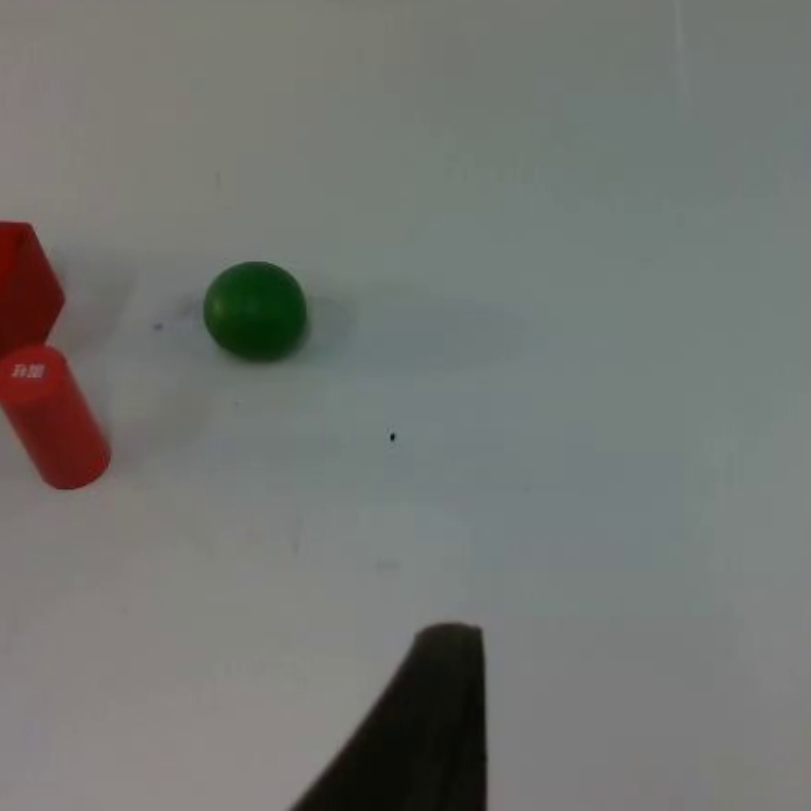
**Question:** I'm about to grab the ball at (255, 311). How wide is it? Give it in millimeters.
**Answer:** It measures about 45 mm.

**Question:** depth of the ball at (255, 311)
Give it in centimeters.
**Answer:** The ball at (255, 311) sits about 49.9 cm away.

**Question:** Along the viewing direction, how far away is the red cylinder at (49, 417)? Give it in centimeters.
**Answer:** Its depth is about 44.2 cm.

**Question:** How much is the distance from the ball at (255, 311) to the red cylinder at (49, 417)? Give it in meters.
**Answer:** Around 0.097 m, point to point.

